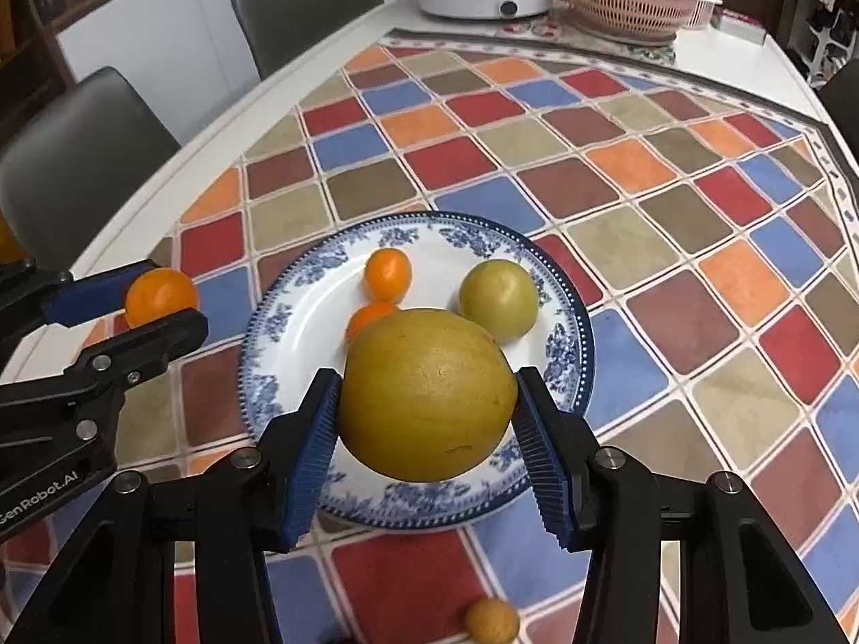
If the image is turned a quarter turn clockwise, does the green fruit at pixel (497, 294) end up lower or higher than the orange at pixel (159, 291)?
lower

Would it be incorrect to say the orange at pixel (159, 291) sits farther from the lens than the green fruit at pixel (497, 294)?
yes

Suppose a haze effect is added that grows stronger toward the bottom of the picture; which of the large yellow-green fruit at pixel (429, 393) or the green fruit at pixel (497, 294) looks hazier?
the large yellow-green fruit

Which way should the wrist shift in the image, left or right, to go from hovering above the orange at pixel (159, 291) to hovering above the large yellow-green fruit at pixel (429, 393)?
right

